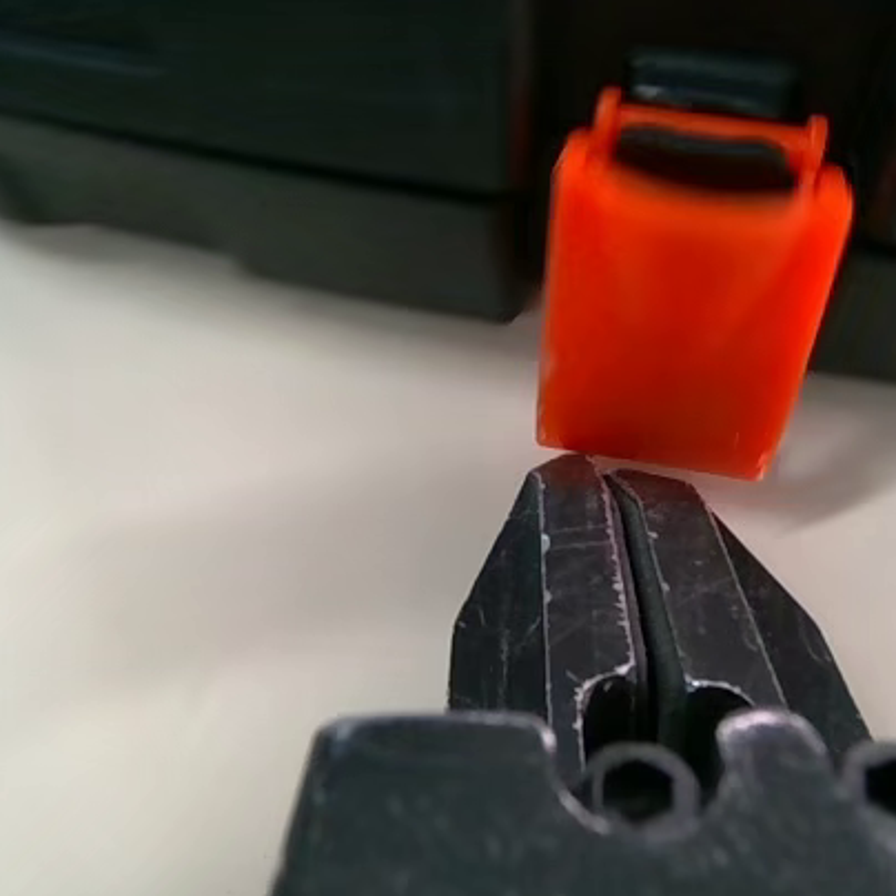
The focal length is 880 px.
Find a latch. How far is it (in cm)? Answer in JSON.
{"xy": [688, 293], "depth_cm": 7.9}
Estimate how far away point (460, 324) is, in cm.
11.7
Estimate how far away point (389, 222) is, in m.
0.099
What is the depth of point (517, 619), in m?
0.067
